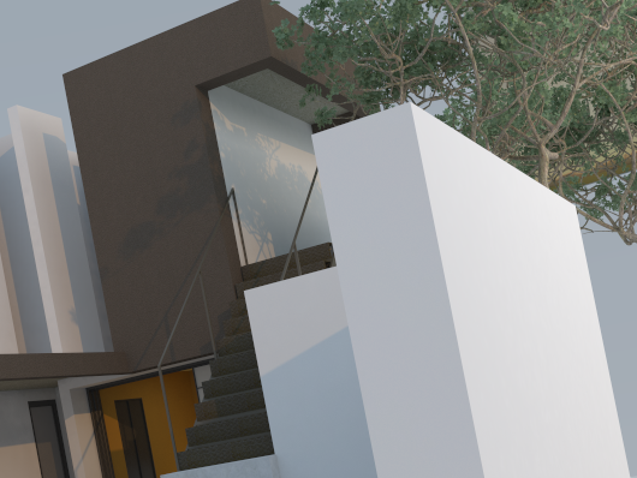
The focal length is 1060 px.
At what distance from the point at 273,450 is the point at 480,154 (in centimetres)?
449

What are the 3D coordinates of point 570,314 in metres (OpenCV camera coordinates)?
(1.72, 0.53, 7.54)

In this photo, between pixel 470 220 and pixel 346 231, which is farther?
pixel 470 220

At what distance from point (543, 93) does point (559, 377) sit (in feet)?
16.4

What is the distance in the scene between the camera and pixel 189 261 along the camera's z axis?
12.4 metres

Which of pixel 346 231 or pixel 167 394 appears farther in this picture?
pixel 167 394

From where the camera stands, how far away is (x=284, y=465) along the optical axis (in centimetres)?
938

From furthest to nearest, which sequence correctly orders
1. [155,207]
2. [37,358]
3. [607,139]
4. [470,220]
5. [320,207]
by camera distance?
[607,139] → [320,207] → [155,207] → [37,358] → [470,220]

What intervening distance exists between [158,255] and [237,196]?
1180 mm

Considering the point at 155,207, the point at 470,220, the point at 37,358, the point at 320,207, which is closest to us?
the point at 470,220

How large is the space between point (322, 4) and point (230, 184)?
2.48 meters

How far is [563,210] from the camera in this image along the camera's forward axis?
8196 mm

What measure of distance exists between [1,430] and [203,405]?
12.8ft

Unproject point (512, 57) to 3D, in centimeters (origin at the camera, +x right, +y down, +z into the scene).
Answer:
(178, -166, 1055)

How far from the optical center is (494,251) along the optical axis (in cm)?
582

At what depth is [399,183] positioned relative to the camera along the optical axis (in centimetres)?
493

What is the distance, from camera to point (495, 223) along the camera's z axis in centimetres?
600

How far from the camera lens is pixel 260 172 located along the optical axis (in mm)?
13635

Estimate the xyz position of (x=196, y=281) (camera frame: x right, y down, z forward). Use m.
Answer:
(-1.41, 0.48, 12.31)

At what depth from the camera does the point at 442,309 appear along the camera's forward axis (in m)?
4.80

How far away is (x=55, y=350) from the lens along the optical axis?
13.4 metres

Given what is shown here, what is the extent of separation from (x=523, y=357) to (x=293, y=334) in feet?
12.5
